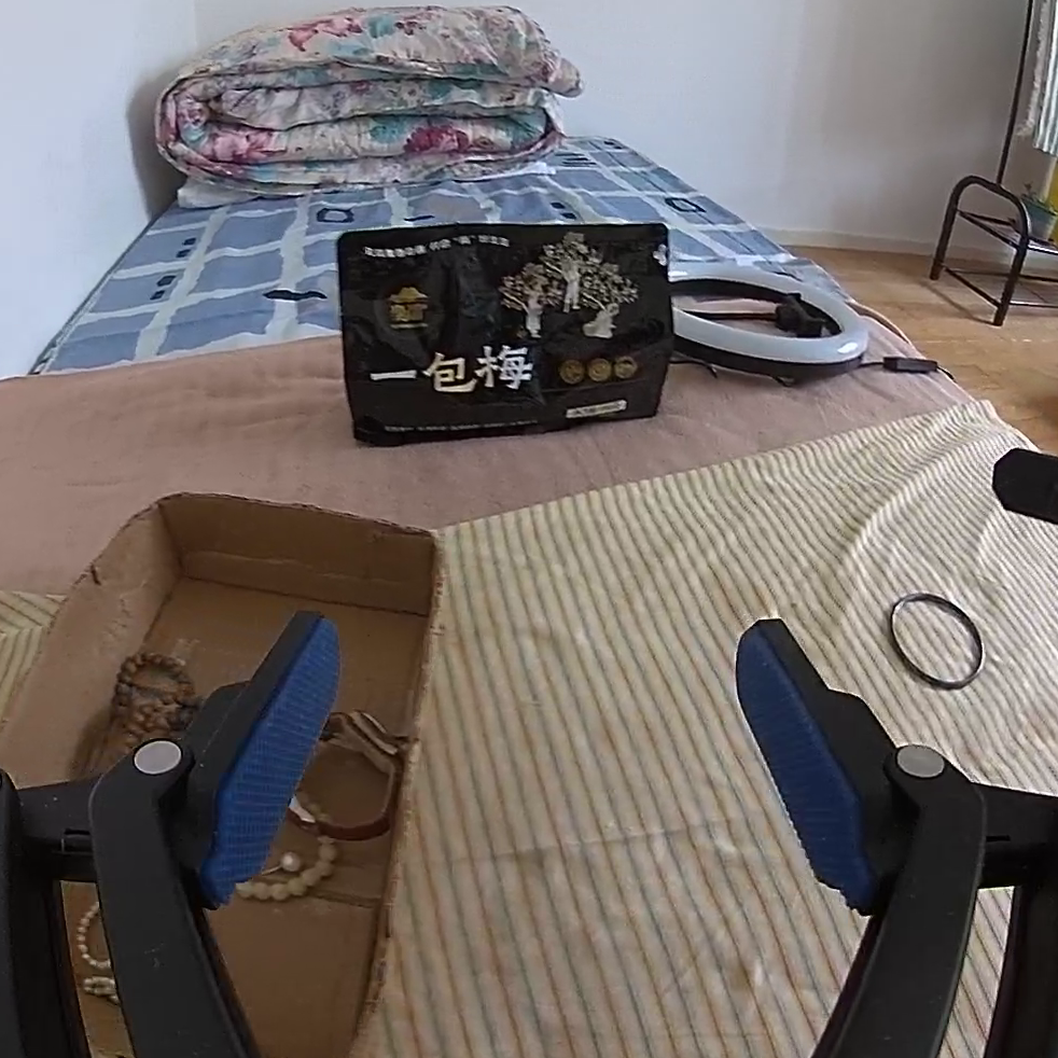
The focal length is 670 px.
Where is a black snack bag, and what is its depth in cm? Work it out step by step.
Location: (472, 329)
Edges: (342, 339), (671, 318)
Size in pixels = √((671 − 342)² + (339 − 318)²) = 330 px
Real size ≈ 23.2 cm
Distance from the camera = focal length × real size / size in pixels = 670 × 23.2 / 330 = 47.1 cm
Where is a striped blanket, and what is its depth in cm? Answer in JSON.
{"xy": [615, 932], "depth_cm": 21.4}
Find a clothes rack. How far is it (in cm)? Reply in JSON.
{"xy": [999, 227], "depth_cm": 157.8}
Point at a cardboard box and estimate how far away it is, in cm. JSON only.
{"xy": [203, 582], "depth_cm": 33.9}
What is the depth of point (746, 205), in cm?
179.0
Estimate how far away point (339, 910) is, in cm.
21.1
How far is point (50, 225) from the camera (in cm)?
62.4
